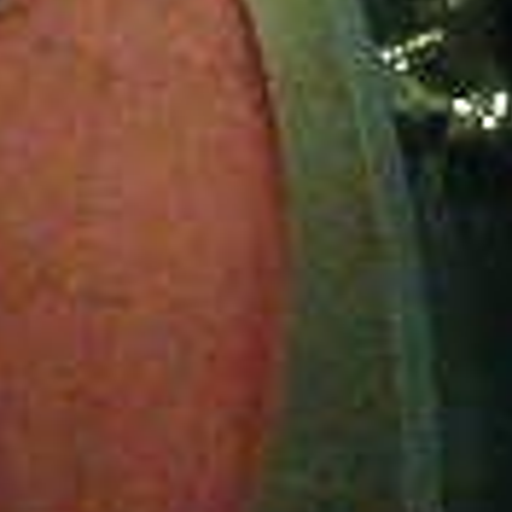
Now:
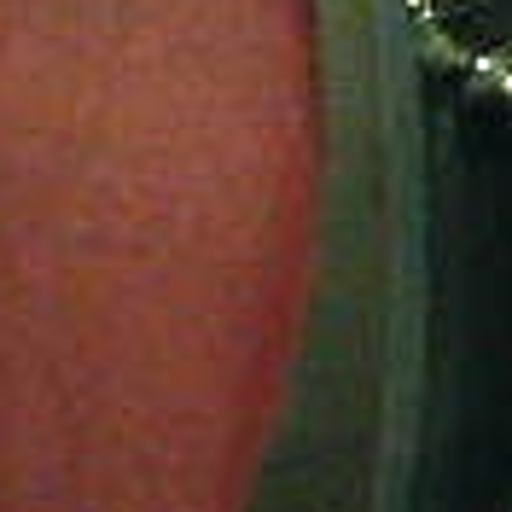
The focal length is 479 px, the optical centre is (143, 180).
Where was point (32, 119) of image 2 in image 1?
[22, 194]
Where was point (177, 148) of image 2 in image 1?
[153, 212]
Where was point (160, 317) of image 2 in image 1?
[150, 365]
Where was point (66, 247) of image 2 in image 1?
[60, 306]
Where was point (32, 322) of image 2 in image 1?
[33, 376]
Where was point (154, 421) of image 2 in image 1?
[154, 463]
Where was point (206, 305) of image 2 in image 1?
[193, 351]
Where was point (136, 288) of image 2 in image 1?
[127, 339]
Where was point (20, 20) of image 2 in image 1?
[6, 107]
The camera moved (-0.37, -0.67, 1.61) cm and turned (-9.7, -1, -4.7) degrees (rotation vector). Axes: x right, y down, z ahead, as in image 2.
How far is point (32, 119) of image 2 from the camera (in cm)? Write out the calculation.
Match in image 1: (22, 194)
Lens distortion: small
Corrected for the turn = (22, 194) rotated by (9.7, 1, 4.7) degrees = (32, 103)
Parallax in y = 103 − 119 = -16 px
Pixels from centre = 103 − 180 = -77 px
Depth = (focal length × move down − pixels from centre × move ahead) / parallax = (479 × (-0.67) − (-77) × 1.61) / (-16) = (-320.93 − (-123.97)) / (-16) = -196.96 / (-16) = 12.3 cm
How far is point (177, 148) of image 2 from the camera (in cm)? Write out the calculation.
Match in image 1: (153, 212)
Lens distortion: small
Corrected for the turn = (153, 212) rotated by (9.7, 1, 4.7) degrees = (162, 132)
Parallax in y = 132 − 148 = -16 px
Pixels from centre = 132 − 180 = -48 px
Depth = (focal length × move down − pixels from centre × move ahead) / parallax = (479 × (-0.67) − (-48) × 1.61) / (-16) = (-320.93 − (-77.28)) / (-16) = -243.65 / (-16) = 15.2 cm
